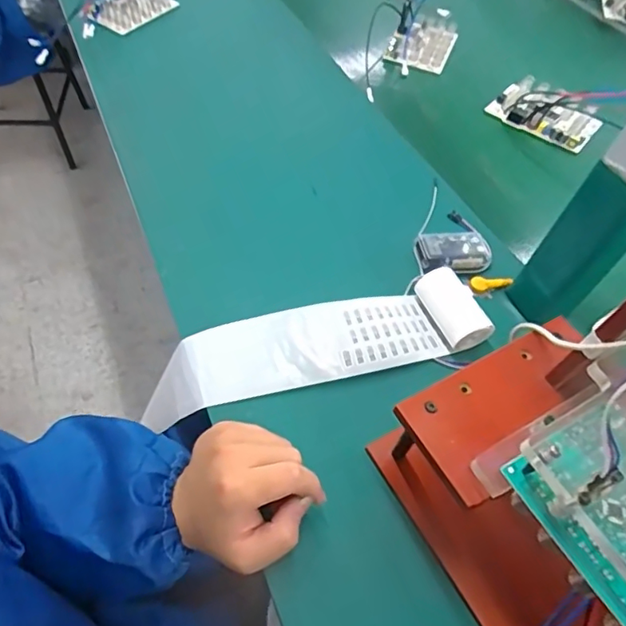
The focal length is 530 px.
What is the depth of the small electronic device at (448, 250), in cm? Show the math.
Opposite edges: (415, 252), (491, 252)
Physical size across the view: about 7.7 cm
Size in pixels = 491 - 415 = 76 px
Distance = focal length * physical size / size in pixels = 530 * 7.7 / 76 = 53.7 cm
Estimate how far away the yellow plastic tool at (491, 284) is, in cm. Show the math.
Opposite edges: (468, 281), (513, 283)
Physical size across the view: about 4.3 cm
Size in pixels = sqrt((513 - 468)^2 + (283 - 281)^2) = 45 px
Distance = focal length * physical size / size in pixels = 530 * 4.3 / 45 = 50.6 cm
